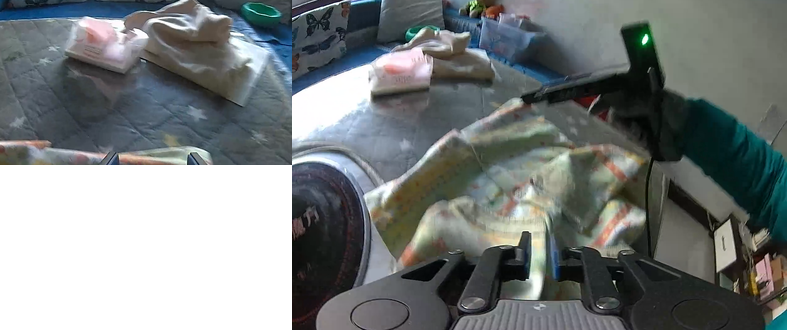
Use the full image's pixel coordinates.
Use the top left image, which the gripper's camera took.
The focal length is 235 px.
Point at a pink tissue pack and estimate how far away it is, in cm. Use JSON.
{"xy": [105, 45], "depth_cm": 33.9}
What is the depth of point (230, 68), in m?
0.340
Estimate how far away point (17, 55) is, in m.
0.386
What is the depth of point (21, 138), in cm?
25.1
